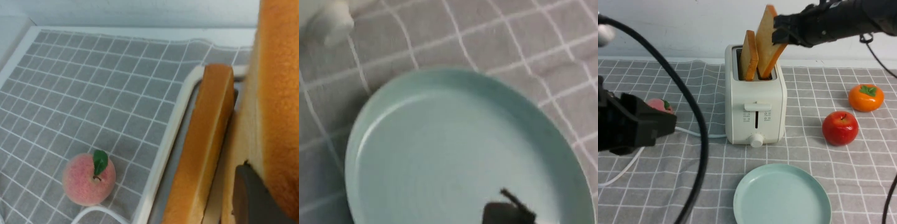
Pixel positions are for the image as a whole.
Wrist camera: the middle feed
[request] Which is further into the scene, the plate at (445, 158) or the spot at pixel (581, 107)?
[reply] The spot at pixel (581, 107).
[request] Is the spot at pixel (448, 121) more in the foreground than the spot at pixel (561, 61)? Answer yes or no.
[reply] Yes.
[request] The plate at (445, 158) to the spot at pixel (553, 211), how far? Measure in centimetres. A rough figure will do.
[reply] Approximately 9 cm.
